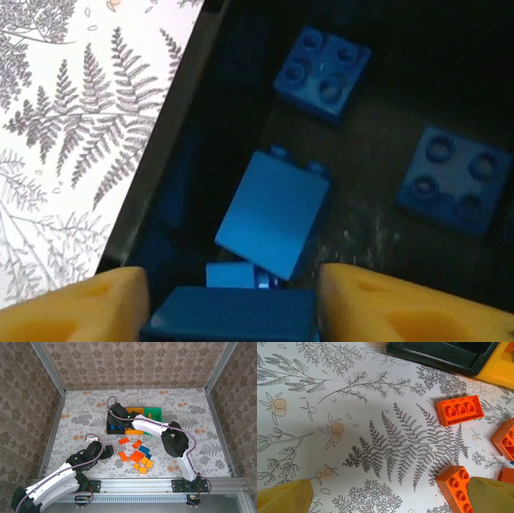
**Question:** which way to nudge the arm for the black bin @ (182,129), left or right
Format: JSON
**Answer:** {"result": "left"}

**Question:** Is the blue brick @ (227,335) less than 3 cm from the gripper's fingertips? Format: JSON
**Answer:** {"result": true}

